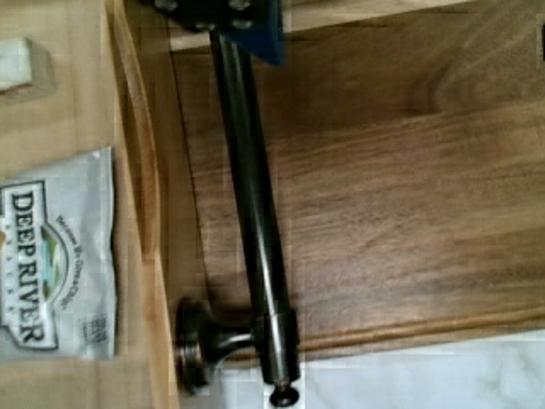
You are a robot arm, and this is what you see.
Find the distance between point (448, 116) and the camera.
Answer:
35.0 centimeters
i need the depth for point (470, 379)
Answer:
34.7 centimeters
How far back from the lens is point (160, 55)?
Answer:
33.5 centimeters
How far does the camera sit from point (166, 92)?
Answer:
33.2 centimeters
Can you tell how far point (356, 280) is from the camera?
Answer:
34.8 centimeters
